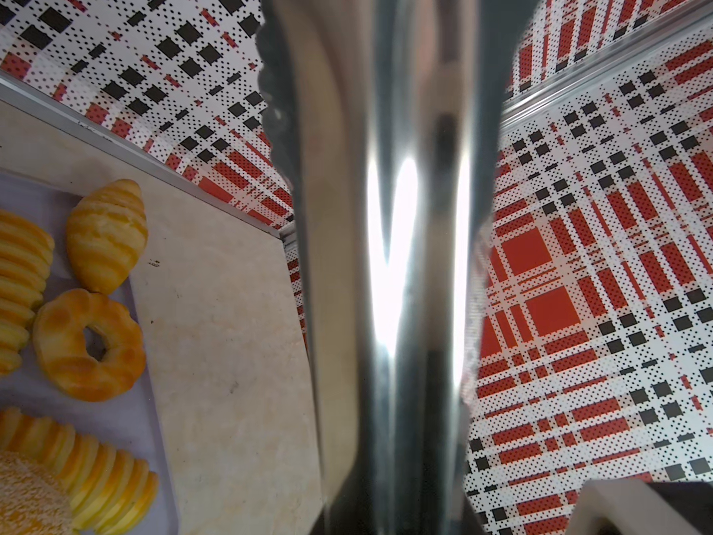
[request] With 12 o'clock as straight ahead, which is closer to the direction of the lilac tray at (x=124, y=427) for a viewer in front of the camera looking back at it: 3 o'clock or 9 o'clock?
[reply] 3 o'clock
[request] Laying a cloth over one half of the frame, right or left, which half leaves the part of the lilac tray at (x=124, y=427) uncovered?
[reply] right
